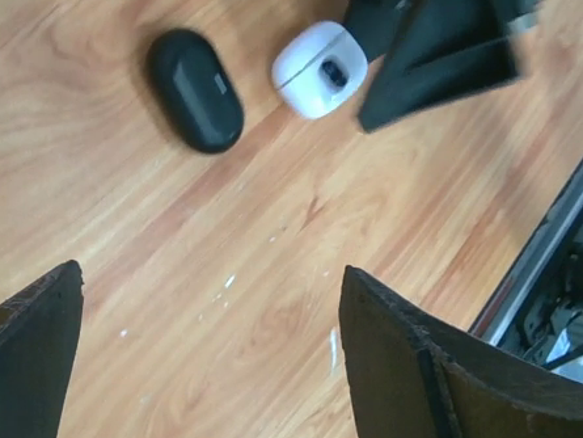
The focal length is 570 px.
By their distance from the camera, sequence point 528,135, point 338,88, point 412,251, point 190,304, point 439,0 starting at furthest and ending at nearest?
point 528,135, point 412,251, point 338,88, point 190,304, point 439,0

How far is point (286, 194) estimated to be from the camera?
0.351 meters

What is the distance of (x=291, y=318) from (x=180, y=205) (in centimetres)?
11.3

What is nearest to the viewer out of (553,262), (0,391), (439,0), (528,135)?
(0,391)

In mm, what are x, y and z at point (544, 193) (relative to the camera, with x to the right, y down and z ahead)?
(241, -25, 582)

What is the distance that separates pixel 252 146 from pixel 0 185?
0.143 m

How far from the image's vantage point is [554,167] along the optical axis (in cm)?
59.1

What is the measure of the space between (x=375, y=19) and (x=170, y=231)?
17.4 centimetres

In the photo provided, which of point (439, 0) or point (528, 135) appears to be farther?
point (528, 135)

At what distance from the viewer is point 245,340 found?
340mm

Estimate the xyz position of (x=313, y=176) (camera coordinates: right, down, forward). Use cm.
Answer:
(1.3, -2.7, 36.5)

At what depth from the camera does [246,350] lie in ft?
1.121

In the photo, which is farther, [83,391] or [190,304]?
[190,304]

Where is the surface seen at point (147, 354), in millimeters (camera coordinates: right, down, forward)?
(-77, 72, 294)

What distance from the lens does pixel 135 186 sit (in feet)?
0.918

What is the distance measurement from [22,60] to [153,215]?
0.098 metres

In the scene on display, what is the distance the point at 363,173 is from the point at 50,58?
0.224m

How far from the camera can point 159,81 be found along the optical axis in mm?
266

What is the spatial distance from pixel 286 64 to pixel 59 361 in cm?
23.7

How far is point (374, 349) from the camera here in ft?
0.397

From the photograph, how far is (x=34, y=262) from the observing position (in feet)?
0.815

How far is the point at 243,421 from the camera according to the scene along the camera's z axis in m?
0.345

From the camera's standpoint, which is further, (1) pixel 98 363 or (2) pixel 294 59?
(2) pixel 294 59
